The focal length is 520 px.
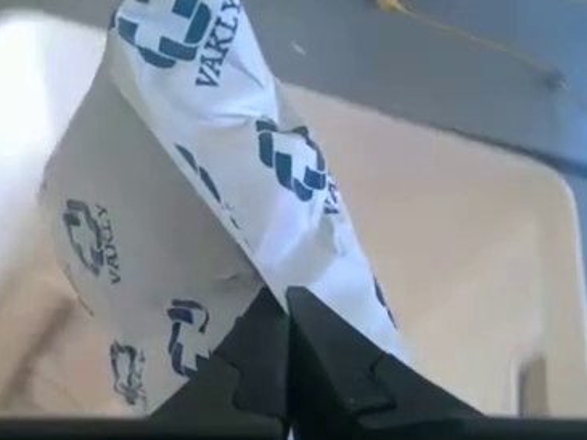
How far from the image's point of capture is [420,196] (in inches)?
13.45

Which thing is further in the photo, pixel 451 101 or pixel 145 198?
pixel 451 101

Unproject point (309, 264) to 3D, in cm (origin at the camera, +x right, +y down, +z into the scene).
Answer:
(0.3, 0.9, 11.1)

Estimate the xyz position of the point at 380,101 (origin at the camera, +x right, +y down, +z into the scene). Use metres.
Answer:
(0.329, -0.460, 2.116)

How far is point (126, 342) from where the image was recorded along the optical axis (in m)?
0.119

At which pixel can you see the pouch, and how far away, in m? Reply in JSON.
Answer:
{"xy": [256, 277], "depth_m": 0.103}

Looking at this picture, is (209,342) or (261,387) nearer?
(261,387)

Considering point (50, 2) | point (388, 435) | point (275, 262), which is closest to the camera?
point (388, 435)

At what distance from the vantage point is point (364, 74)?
2.204 metres

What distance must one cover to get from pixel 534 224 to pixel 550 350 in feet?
0.278

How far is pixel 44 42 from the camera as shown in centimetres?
32.8

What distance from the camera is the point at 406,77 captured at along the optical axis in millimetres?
2246

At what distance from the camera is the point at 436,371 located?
34.1cm

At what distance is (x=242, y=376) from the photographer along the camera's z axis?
67 millimetres

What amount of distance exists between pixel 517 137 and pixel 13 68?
2136mm

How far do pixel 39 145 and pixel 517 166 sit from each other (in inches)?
12.66

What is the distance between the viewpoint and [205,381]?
65 mm
